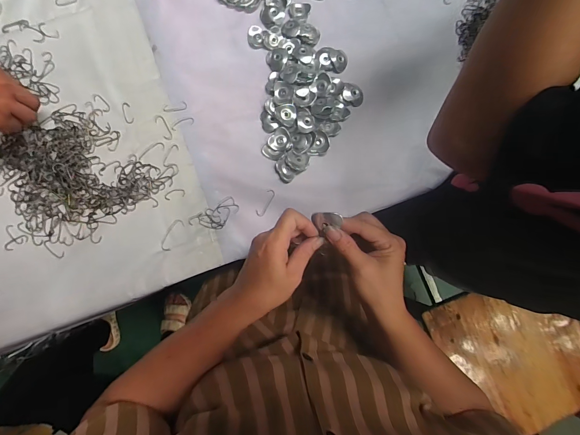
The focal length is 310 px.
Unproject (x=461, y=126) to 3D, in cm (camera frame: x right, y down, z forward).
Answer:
(12.9, -7.0, 24.4)

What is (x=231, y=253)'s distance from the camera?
468mm

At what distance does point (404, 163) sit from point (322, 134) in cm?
13.5

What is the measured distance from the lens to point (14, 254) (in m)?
0.426

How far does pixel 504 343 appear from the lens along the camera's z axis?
2.211 ft

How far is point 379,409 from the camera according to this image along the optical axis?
296 millimetres

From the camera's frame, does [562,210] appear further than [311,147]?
No

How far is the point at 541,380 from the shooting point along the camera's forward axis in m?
0.671

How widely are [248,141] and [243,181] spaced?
6.3cm

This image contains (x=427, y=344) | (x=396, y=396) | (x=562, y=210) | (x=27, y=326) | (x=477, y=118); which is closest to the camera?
(x=562, y=210)

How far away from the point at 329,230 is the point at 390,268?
7.2 centimetres

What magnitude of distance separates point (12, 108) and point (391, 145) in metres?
0.541

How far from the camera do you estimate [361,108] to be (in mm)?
501

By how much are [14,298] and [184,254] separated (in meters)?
0.248

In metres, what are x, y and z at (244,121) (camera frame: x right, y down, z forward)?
(-0.073, -0.152, 0.478)

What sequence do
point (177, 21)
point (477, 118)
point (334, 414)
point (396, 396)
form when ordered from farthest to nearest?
point (177, 21), point (396, 396), point (334, 414), point (477, 118)

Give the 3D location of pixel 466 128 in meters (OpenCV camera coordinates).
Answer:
(0.130, -0.067, 0.239)

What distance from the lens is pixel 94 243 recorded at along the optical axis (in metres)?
0.437

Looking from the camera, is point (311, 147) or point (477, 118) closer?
point (477, 118)

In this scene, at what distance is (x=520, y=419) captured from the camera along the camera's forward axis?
659mm

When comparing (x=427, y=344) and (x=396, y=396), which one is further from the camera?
(x=427, y=344)

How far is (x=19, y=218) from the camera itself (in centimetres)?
42.9

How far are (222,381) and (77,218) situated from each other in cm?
32.9
